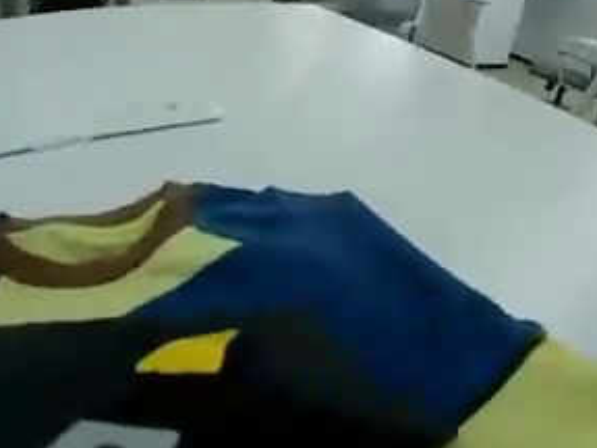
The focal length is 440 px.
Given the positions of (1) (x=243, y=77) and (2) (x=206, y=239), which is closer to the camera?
(2) (x=206, y=239)

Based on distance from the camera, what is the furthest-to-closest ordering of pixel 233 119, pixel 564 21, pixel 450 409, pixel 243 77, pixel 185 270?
pixel 564 21
pixel 243 77
pixel 233 119
pixel 185 270
pixel 450 409

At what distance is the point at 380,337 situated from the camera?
0.186 m

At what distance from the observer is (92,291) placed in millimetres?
197

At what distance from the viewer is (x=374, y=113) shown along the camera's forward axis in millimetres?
420

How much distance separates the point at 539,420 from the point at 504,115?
16.08 inches

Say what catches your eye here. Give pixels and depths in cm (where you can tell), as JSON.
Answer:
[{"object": "thin white strip", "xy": [65, 142]}, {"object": "brown collar", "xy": [83, 243], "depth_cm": 22.0}, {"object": "garment", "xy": [177, 334]}, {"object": "white table", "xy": [384, 140], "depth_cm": 37.2}]

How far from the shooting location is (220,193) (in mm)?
273

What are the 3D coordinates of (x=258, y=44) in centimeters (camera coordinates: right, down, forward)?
(-7.0, -25.4, 60.6)

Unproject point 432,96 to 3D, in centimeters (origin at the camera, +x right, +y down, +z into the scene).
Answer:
(15.5, -15.1, 48.7)

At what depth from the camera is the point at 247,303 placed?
0.200 metres

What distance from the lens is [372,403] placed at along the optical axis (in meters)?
0.158

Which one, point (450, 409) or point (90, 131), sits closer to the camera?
point (450, 409)

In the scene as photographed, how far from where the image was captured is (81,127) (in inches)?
13.27

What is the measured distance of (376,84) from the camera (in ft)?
1.647

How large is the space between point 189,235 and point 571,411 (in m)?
0.205

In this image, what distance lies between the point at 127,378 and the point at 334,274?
0.374ft

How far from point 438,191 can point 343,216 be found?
0.283ft
